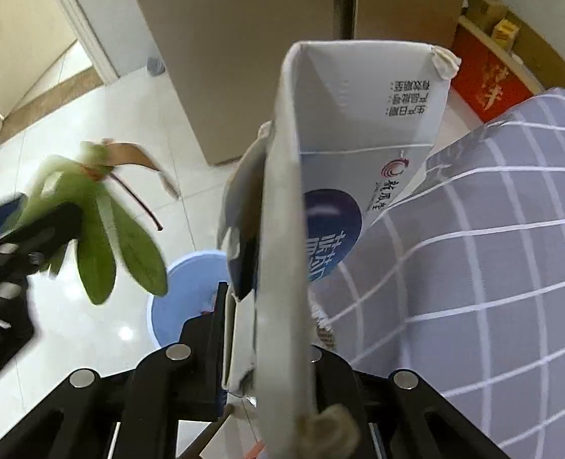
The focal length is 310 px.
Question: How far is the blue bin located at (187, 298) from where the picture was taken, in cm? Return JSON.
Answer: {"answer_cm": 69.9}

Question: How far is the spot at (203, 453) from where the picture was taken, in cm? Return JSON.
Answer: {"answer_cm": 65.2}

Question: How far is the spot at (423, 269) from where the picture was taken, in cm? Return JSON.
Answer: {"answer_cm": 12.1}

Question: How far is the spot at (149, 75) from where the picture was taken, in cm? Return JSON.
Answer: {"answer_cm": 119.8}

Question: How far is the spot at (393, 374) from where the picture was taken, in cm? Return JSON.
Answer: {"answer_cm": 7.5}

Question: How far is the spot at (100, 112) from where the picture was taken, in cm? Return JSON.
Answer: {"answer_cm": 113.4}

